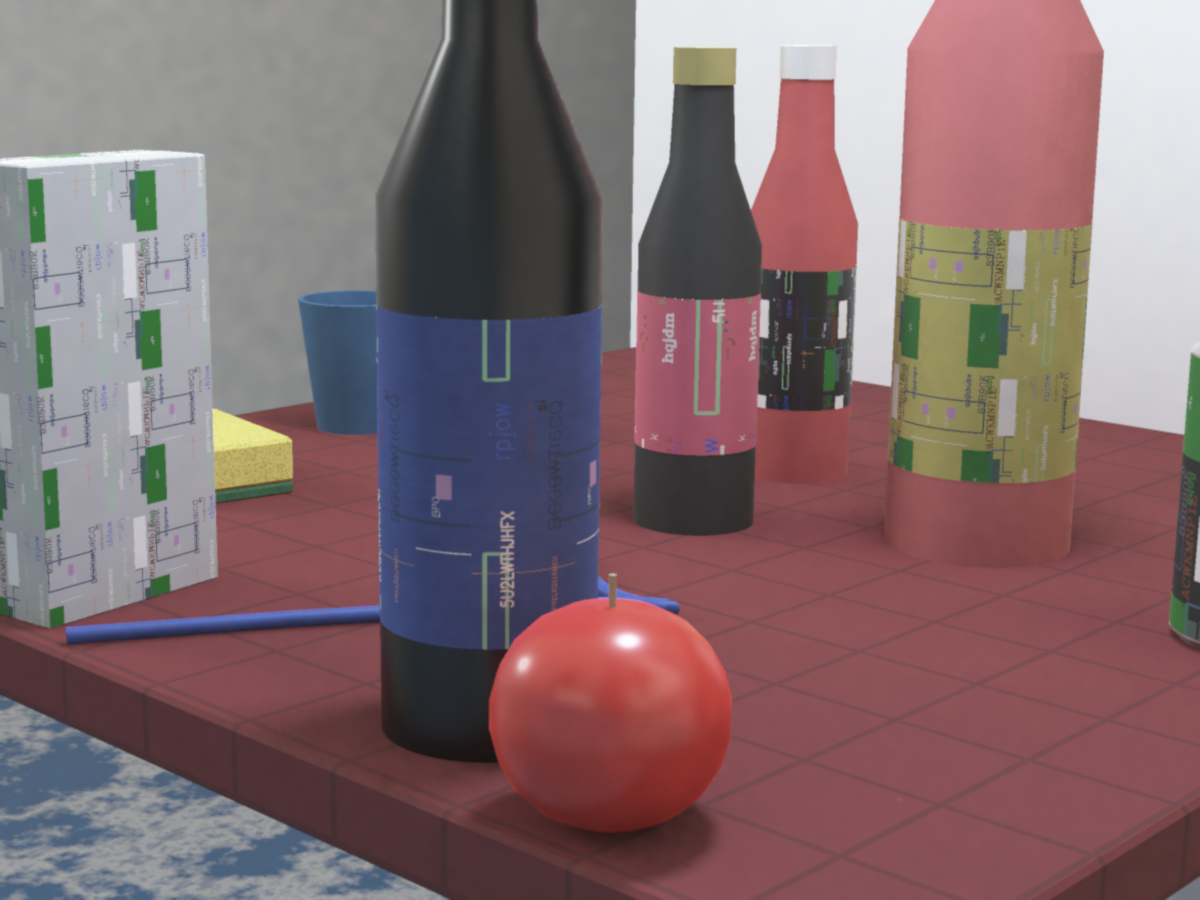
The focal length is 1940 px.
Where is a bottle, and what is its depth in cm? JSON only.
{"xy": [698, 318], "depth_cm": 91.6}
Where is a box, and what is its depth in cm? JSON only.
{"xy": [104, 383], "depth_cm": 79.0}
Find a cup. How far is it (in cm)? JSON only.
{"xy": [342, 359], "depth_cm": 113.7}
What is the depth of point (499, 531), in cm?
63.4
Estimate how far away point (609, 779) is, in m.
0.566
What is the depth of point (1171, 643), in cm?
78.7
